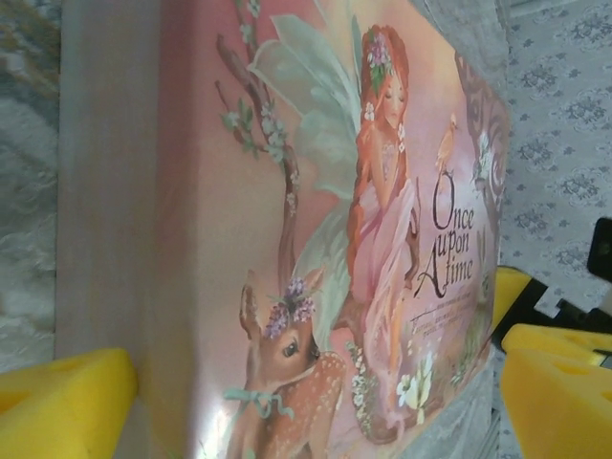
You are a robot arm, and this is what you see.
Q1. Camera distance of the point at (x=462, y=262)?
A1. 19.2 centimetres

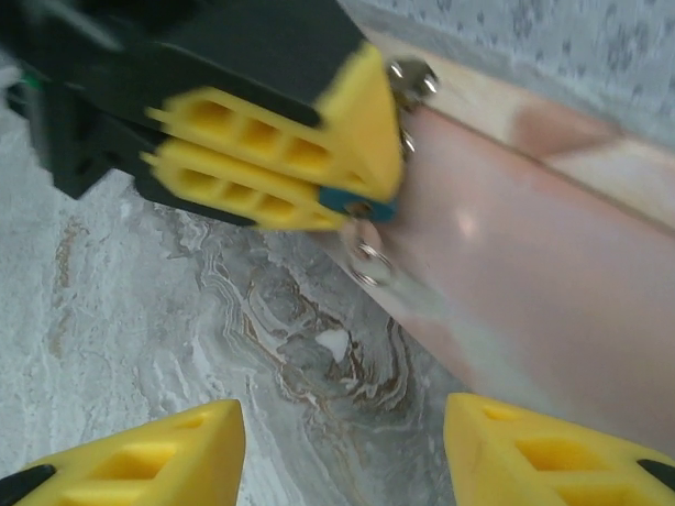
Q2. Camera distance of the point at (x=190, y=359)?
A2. 25.0 centimetres

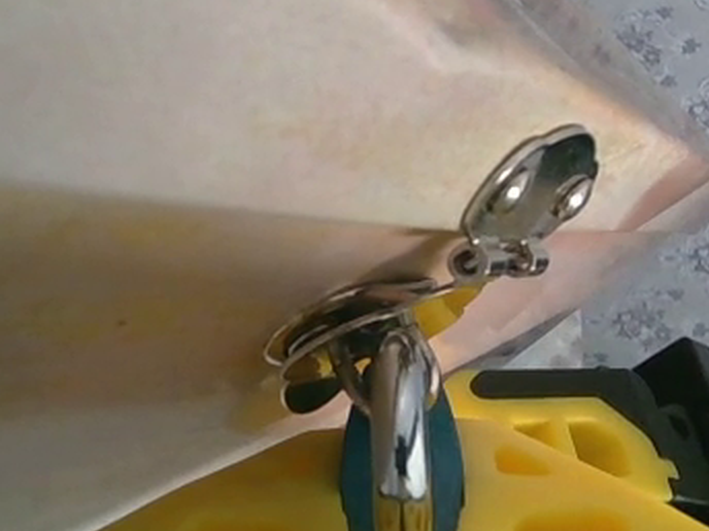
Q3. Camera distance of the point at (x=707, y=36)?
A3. 59.2 centimetres

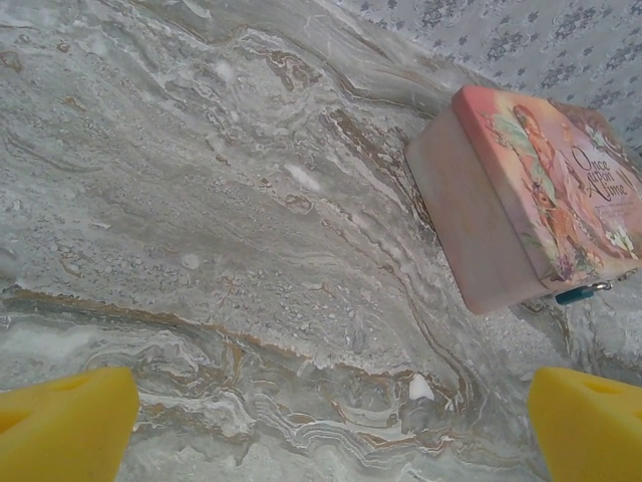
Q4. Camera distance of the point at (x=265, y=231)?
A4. 27.2 centimetres

